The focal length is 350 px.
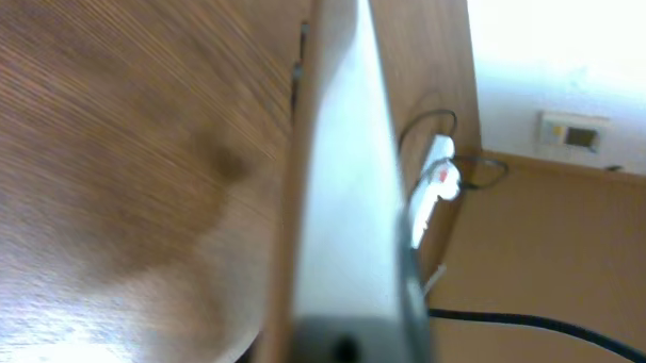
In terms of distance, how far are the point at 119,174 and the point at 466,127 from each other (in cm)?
76.7

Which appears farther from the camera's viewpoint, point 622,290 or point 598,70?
point 622,290

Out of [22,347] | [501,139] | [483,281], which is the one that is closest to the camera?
[22,347]

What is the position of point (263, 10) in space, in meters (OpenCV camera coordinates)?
(-0.043, -0.124, 0.251)

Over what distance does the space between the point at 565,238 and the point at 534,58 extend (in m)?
0.463

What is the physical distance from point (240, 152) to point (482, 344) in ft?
2.647

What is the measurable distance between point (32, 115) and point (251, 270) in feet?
0.642

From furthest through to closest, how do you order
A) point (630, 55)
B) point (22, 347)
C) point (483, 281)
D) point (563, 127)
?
point (483, 281) > point (563, 127) > point (630, 55) > point (22, 347)

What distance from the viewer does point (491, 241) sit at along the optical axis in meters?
0.905

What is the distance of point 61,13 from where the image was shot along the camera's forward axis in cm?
15.9

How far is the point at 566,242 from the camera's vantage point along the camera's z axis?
2.727 ft

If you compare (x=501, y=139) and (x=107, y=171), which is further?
(x=501, y=139)

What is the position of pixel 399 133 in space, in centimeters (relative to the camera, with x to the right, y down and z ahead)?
(11.0, -6.9, 49.7)

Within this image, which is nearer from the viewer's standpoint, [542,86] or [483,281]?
[542,86]

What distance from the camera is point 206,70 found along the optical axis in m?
0.225

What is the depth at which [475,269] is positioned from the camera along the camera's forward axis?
0.887m

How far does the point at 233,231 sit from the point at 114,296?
0.303 feet

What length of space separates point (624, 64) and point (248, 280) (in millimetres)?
707

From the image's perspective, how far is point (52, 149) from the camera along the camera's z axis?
0.168 meters

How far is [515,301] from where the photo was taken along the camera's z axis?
81.7 centimetres

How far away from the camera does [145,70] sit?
194 millimetres

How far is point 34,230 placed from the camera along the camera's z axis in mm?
170

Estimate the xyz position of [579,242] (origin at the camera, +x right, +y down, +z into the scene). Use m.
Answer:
(0.621, 0.147, 0.820)
